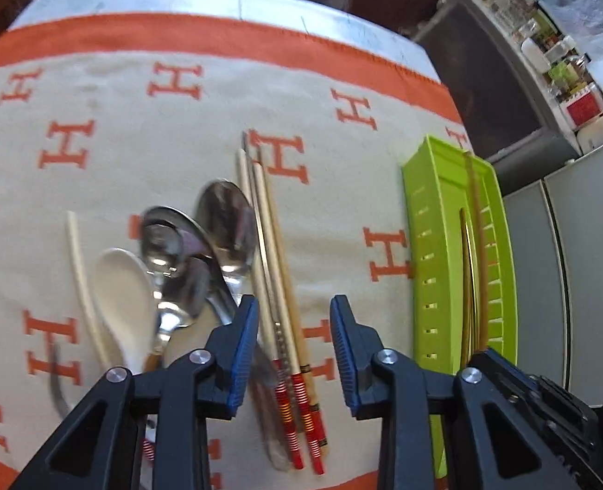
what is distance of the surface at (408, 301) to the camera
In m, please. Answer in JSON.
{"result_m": 0.229}
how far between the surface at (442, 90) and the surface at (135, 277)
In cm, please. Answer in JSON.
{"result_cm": 45.5}
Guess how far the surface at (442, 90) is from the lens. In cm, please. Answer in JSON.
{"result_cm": 35.2}
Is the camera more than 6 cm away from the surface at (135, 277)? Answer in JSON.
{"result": true}
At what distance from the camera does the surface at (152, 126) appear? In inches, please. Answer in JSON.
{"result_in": 7.2}
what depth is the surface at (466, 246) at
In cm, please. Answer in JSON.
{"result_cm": 26.8}
